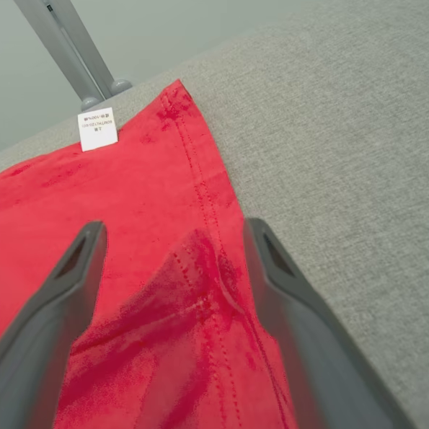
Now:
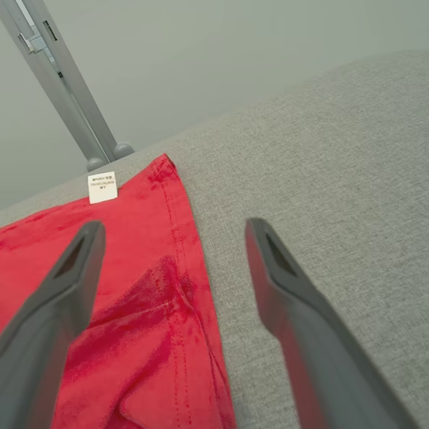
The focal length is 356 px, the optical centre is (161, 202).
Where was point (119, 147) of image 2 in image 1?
[116, 83]
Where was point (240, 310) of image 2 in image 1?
hidden
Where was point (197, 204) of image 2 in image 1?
[227, 148]
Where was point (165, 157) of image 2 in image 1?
[179, 85]
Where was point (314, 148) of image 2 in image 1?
[389, 66]
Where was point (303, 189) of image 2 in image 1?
[383, 122]
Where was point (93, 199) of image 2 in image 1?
[86, 145]
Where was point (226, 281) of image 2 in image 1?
hidden
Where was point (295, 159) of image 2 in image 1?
[362, 81]
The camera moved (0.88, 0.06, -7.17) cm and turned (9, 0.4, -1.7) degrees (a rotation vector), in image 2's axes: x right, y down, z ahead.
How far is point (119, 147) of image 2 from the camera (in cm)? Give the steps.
Same point in image 1: (116, 83)
Lens distortion: small
Without the rotation = (116, 83) rotated by (-9, -0.4, 1.7) degrees = (118, 141)
Disparity in y = 141 - 147 = -6 px, too small to triangulate
Depth by eye ≈ 71.4 cm
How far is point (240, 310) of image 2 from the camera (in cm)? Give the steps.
Same point in image 1: hidden, so can't triangulate
Depth by eye ≈ 19.5 cm
